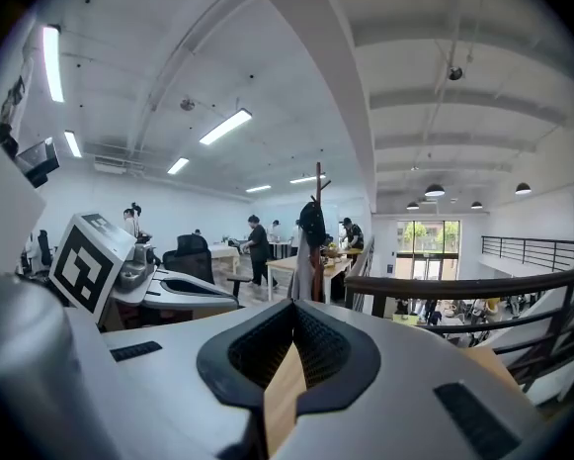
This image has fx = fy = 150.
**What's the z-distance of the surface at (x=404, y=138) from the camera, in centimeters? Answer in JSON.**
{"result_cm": 278.8}

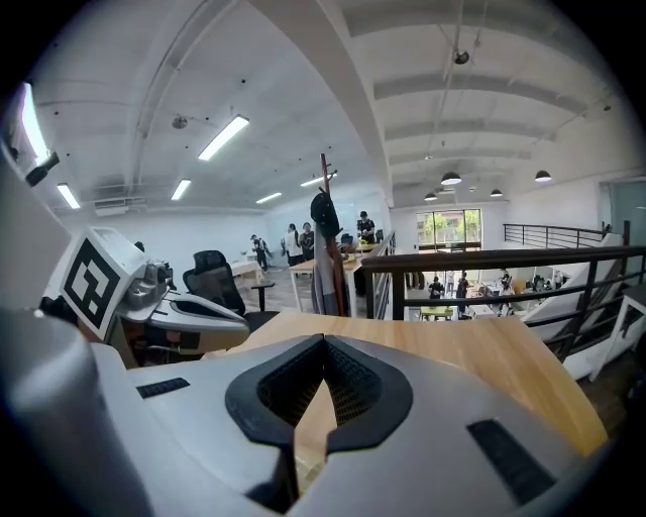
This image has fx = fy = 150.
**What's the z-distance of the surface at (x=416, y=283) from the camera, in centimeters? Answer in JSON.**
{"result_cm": 597.3}

